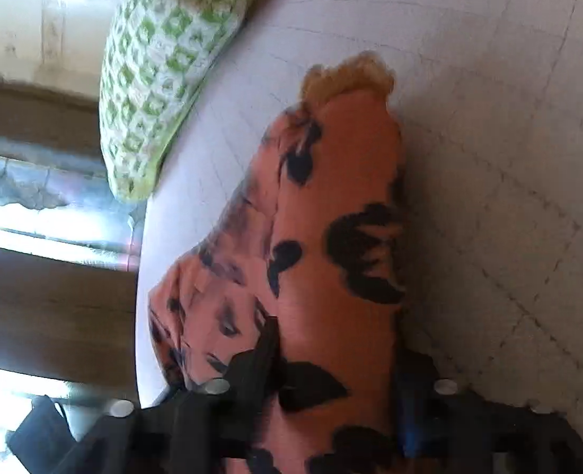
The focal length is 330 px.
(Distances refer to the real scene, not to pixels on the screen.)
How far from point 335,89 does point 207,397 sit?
4.71 inches

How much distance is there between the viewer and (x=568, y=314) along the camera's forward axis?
0.072 m

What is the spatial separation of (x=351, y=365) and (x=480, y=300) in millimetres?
54

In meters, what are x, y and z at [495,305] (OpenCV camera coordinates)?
(0.071, 0.024, 0.096)

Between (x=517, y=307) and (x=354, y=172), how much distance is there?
73 millimetres

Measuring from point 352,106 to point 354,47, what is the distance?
12.3 cm

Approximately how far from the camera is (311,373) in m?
0.088

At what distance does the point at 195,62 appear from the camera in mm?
428

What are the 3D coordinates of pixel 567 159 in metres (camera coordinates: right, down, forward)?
(0.093, -0.027, 0.079)

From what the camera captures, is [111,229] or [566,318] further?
[111,229]

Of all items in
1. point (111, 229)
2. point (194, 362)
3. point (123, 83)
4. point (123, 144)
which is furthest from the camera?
point (111, 229)

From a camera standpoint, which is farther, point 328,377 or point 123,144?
point 123,144

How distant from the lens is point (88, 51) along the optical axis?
0.880m

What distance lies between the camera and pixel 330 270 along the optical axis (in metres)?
0.096

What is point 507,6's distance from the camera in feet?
0.330

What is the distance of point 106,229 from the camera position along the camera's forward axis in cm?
102.6

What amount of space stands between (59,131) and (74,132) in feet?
0.215

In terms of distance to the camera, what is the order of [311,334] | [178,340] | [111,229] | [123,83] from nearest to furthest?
[311,334] < [178,340] < [123,83] < [111,229]

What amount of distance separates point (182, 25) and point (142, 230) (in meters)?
0.857

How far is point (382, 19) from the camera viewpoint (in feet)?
0.584

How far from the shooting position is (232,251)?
168mm

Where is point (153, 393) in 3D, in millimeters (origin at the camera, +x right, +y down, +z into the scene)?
(-262, 285, 517)

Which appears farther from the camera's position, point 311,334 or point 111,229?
point 111,229
